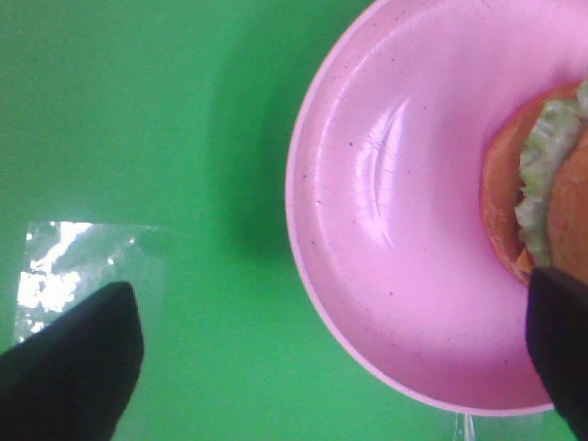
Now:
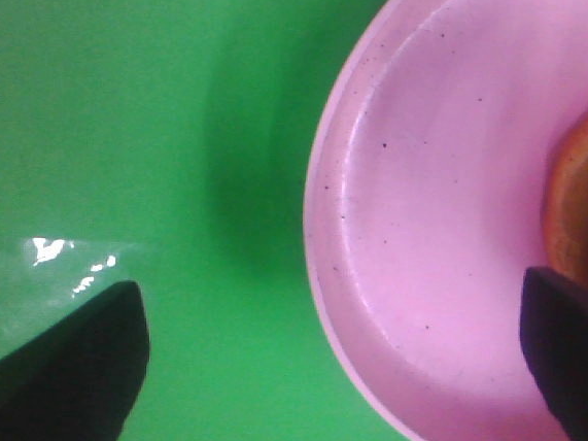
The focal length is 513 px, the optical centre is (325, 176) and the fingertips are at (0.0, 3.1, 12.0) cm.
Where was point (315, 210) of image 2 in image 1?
[295, 194]
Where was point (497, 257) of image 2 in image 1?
[445, 232]
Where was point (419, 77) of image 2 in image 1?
[376, 91]
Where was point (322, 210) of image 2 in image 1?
[301, 195]
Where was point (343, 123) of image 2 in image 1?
[317, 126]
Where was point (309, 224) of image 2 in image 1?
[290, 205]
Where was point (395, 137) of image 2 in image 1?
[359, 138]
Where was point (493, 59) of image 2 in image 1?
[434, 77]
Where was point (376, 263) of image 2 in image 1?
[347, 239]
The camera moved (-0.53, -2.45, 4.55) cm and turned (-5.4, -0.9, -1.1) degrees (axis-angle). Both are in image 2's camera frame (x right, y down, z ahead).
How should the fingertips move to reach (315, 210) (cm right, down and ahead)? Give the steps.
Match in image 1: (295, 194)
Lens distortion: small
Without the rotation = (295, 194) rotated by (5.4, 0.9, 1.1) degrees = (303, 145)
Shift in y = 145 - 210 = -65 px
Pixels from centre = 145 - 176 = -31 px
Depth = (focal length * move down - pixels from centre * move ahead) / shift = (513 * (-2.45) - (-31) * 4.55) / (-65) = (-1256.85 - (-141.05)) / (-65) = -1115.8 / (-65) = 17.2 cm
Right of the camera = (x - centre x) * depth / focal length = (315 - 325) * 17.2 / 513 = -0.3 cm
Down from the camera = (y - centre y) * depth / focal length = (210 - 176) * 17.2 / 513 = 1.1 cm
From the fingertips = (right, down, depth) - fingertips = (-0.3, 1.1, 17.2) - (0.0, 3.1, 12.0) = (-0.3, -2.0, 5.2) cm
Between the fingers? no
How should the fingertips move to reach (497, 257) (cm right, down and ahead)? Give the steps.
Match in image 1: (445, 232)
Lens distortion: small
Without the rotation = (445, 232) rotated by (5.4, 0.9, 1.1) degrees = (452, 186)
Shift in y = 186 - 257 = -71 px
Pixels from centre = 186 - 176 = 10 px
Depth = (focal length * move down - pixels from centre * move ahead) / shift = (513 * (-2.45) - 10 * 4.55) / (-71) = (-1256.85 - 45.5) / (-71) = -1302.35 / (-71) = 18.3 cm
Right of the camera = (x - centre x) * depth / focal length = (497 - 325) * 18.3 / 513 = 6.1 cm
Down from the camera = (y - centre y) * depth / focal length = (257 - 176) * 18.3 / 513 = 2.9 cm
From the fingertips = (right, down, depth) - fingertips = (6.1, 2.9, 18.3) - (0.0, 3.1, 12.0) = (6.1, -0.2, 6.3) cm
Between the fingers? no
